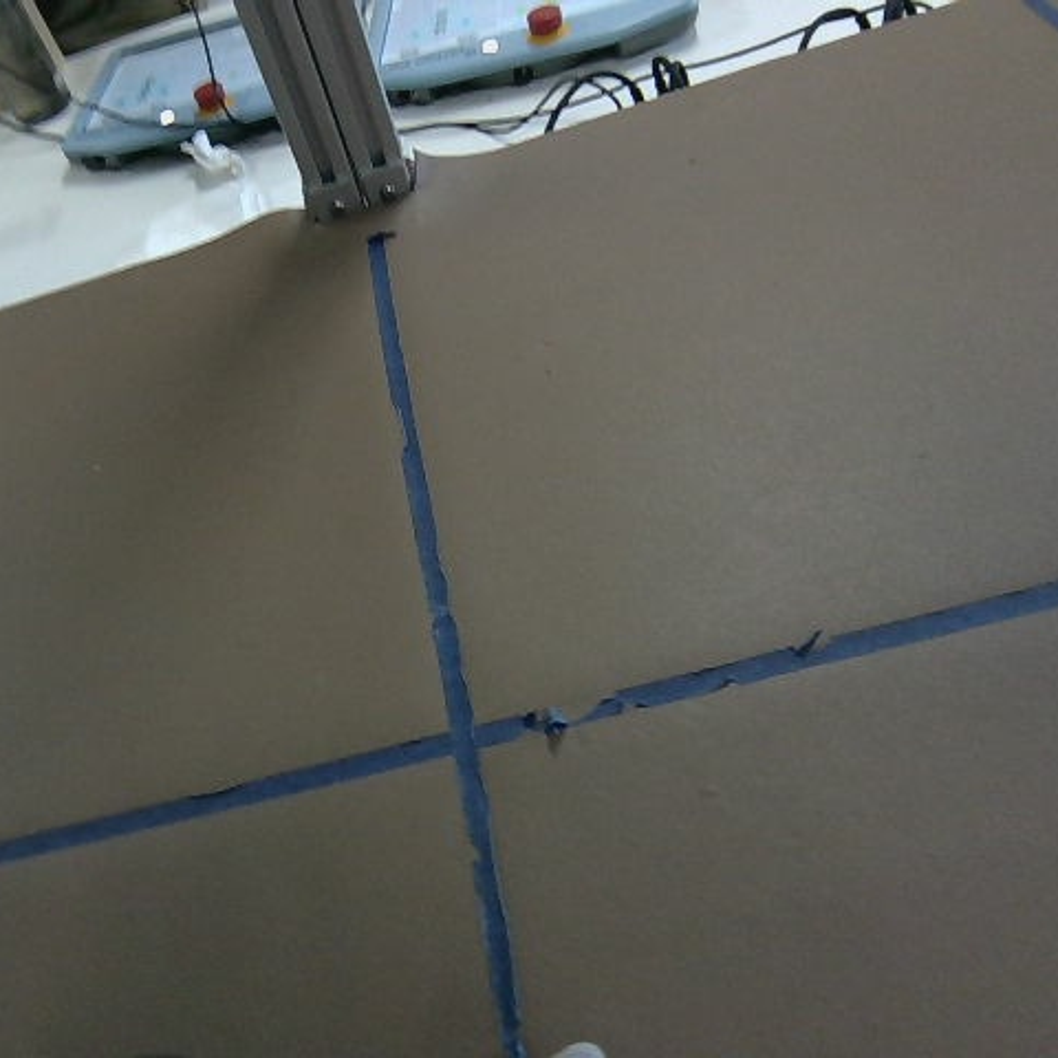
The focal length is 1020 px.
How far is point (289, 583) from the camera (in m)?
0.460
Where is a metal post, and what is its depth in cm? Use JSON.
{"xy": [327, 109], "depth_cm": 57.8}
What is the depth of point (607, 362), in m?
0.494
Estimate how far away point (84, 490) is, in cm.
54.0
